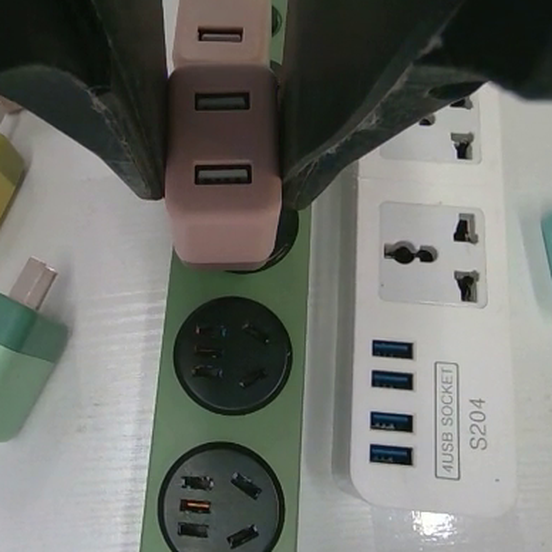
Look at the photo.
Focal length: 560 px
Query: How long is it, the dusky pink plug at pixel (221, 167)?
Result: 51 millimeters
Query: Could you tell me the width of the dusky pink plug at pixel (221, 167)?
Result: 25 millimeters
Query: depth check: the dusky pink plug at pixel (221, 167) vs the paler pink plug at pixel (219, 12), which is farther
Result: the paler pink plug
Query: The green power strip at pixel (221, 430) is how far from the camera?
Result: 168 millimeters
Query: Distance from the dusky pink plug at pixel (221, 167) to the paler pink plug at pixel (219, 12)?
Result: 53 millimeters
